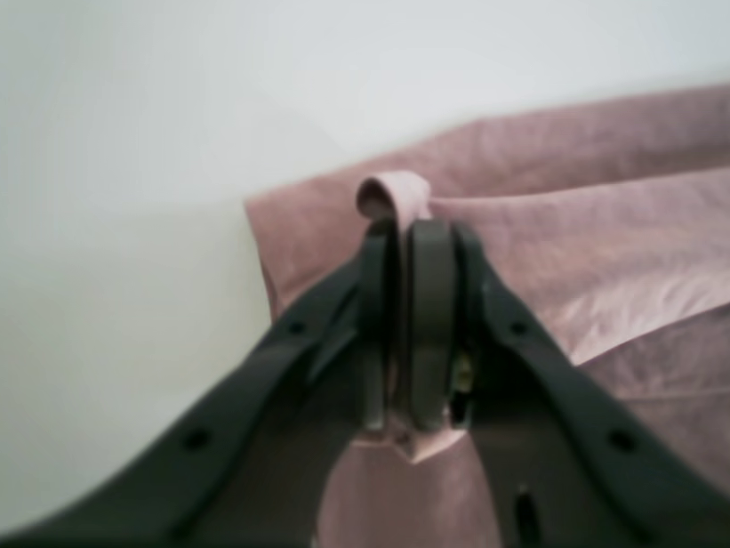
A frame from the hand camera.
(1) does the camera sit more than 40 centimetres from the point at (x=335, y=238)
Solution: No
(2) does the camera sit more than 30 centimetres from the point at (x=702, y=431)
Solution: No
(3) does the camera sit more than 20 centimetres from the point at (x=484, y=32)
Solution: No
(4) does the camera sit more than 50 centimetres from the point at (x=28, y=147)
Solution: No
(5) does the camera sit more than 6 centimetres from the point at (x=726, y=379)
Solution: Yes
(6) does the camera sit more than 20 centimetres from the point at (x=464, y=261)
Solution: No
